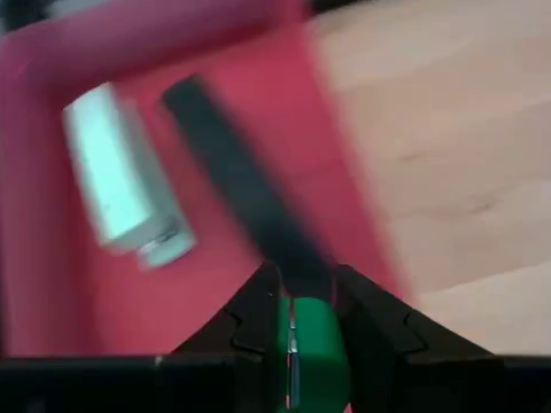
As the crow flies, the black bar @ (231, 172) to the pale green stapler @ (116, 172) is 65 mm.
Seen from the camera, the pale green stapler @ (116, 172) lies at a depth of 203 mm.
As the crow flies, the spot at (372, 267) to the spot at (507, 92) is 146 mm.
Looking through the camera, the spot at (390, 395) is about 60 mm away.
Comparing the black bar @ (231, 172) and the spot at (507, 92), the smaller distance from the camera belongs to the black bar @ (231, 172).
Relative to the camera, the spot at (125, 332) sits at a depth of 233 mm.
